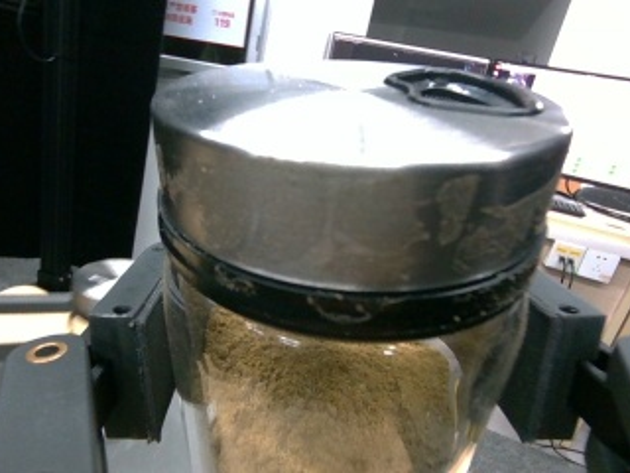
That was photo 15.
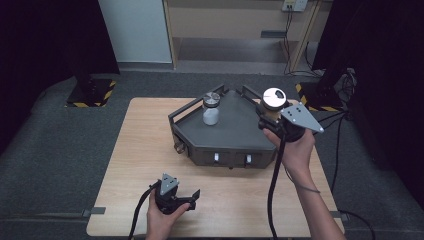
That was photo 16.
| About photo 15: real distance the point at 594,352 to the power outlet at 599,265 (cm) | 145.0 |
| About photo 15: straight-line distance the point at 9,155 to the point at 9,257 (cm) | 39.9 |
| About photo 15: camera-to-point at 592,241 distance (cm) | 129.1 |
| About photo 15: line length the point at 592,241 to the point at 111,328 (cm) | 147.8 |
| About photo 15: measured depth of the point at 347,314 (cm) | 5.3 |
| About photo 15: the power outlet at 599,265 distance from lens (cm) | 129.9 |
